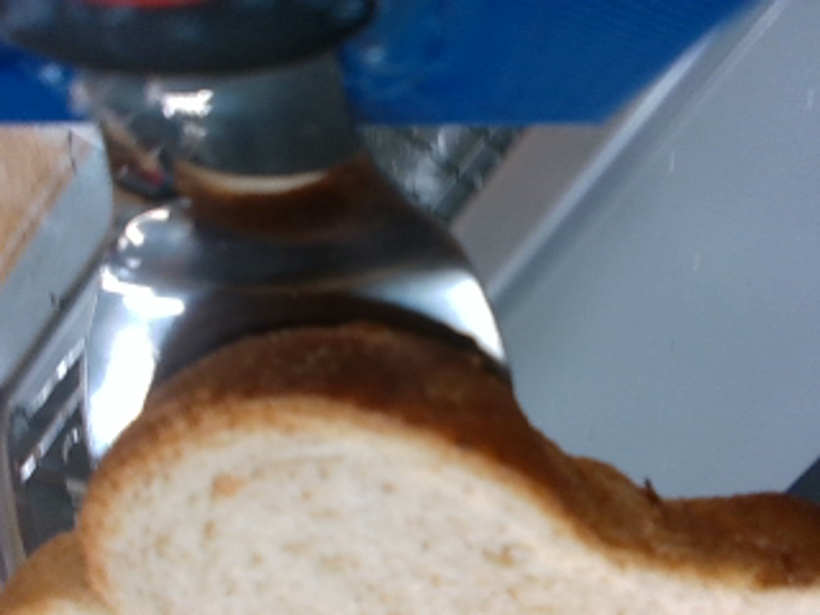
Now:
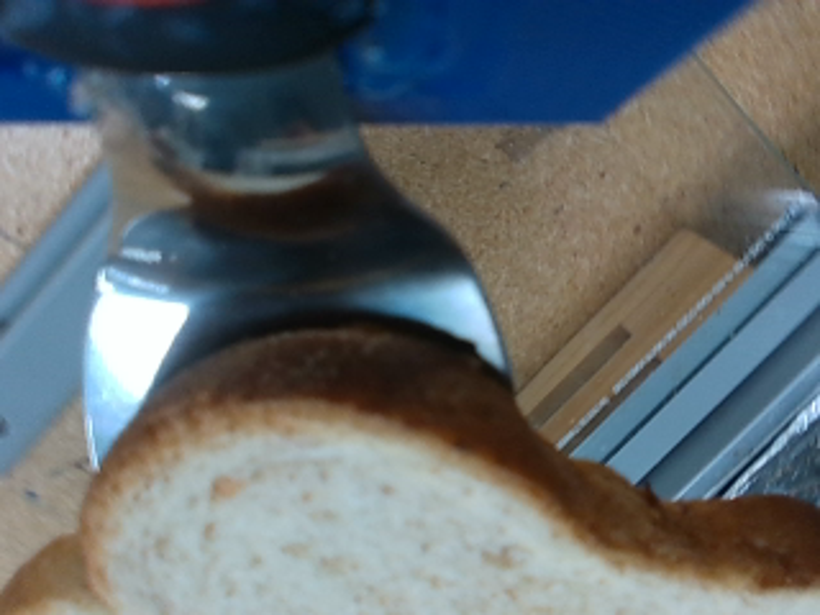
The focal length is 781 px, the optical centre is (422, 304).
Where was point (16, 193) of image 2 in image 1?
out of view
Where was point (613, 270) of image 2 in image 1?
out of view
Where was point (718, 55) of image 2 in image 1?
out of view
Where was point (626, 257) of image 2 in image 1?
out of view
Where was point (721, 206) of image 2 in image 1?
out of view
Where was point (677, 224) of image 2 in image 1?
out of view
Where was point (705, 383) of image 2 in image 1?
out of view
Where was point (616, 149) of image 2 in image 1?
out of view
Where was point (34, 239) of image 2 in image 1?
out of view
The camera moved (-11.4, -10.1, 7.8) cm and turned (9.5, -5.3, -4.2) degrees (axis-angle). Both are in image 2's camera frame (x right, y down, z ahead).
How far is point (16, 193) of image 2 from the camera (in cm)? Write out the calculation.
Match in image 1: out of view, so can't triangulate
Depth by eye: about 23.8 cm
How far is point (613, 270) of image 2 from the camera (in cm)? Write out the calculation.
Match in image 1: out of view, so can't triangulate
Depth by eye: about 30.3 cm
